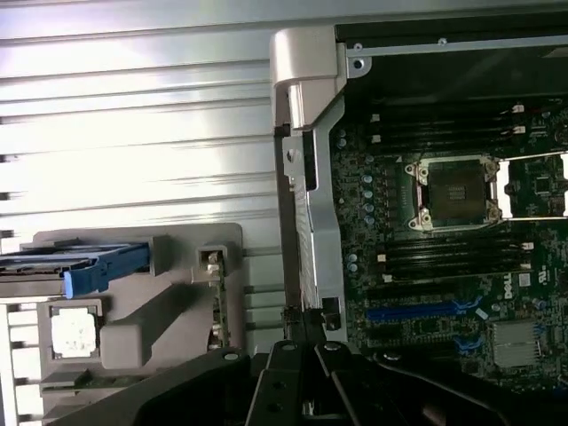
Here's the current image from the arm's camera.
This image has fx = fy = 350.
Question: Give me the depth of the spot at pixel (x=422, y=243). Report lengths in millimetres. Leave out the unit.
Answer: 354

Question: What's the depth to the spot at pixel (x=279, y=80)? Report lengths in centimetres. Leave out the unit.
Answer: 20.4

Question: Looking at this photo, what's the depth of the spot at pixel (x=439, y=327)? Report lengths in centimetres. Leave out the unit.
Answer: 35.8

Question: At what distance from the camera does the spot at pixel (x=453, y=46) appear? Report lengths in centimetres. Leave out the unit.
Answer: 20.3

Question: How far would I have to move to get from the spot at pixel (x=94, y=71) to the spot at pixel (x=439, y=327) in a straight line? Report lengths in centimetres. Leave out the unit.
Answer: 44.9

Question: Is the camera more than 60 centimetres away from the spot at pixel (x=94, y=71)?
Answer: Nope.

